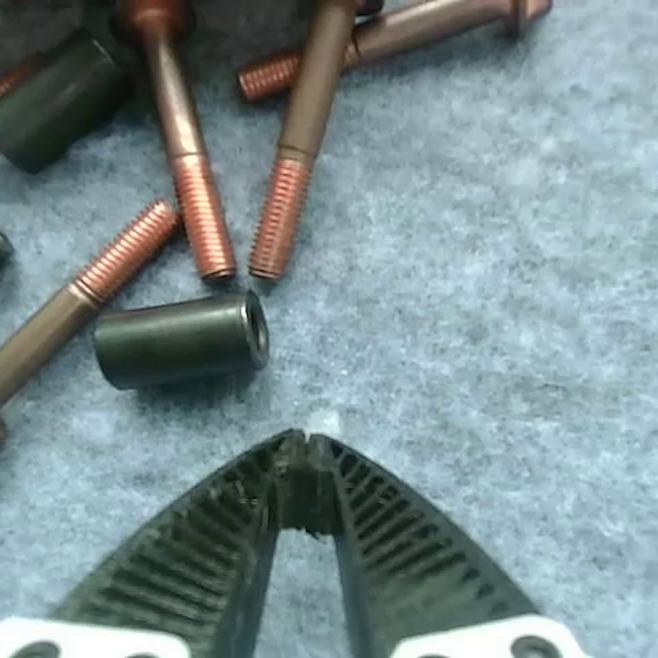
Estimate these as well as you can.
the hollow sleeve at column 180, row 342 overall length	1.5 in
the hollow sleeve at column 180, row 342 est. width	0.7 in
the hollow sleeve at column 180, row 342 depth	5.1 in
